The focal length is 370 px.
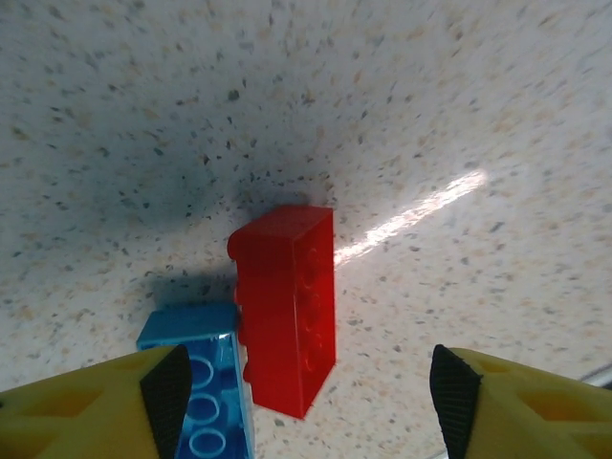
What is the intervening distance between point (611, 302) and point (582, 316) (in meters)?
0.014

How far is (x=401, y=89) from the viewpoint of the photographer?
125 mm

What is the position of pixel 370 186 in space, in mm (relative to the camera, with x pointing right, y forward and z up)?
(23, 135, 15)

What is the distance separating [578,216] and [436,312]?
0.225ft

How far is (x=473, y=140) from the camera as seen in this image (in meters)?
0.134

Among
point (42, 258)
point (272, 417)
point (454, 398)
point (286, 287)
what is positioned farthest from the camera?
point (272, 417)

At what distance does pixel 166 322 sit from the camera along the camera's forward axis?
127 mm

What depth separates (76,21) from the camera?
108 mm

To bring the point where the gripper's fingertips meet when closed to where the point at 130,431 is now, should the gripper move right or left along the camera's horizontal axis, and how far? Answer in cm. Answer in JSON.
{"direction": "left", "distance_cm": 3.2}

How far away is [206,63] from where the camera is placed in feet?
0.380

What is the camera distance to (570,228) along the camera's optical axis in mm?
151

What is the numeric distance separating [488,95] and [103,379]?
0.140 m

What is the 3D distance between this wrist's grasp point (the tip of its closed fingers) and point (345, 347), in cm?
6.7

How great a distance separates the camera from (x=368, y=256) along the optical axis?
14.4 cm

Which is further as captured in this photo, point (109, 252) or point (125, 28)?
point (109, 252)

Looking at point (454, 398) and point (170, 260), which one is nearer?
point (454, 398)

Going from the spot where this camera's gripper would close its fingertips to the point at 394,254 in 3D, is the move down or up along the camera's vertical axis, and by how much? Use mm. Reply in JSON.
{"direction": "up", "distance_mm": 24}

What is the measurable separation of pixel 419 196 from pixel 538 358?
10.3 centimetres

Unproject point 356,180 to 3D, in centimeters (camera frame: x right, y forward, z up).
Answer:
(1.8, 13.3, 1.7)

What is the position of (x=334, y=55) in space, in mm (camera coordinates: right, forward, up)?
(9, 120, 56)

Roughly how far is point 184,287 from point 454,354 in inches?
3.82

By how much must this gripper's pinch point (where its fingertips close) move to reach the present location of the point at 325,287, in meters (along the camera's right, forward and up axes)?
(0.005, 0.034, 0.014)

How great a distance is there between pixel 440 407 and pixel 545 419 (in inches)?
1.16

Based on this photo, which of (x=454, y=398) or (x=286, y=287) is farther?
(x=286, y=287)

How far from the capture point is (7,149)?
11.7cm

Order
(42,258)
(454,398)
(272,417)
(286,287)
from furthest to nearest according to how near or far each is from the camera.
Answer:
(272,417) → (42,258) → (286,287) → (454,398)

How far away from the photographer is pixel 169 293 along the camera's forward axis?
13.9cm
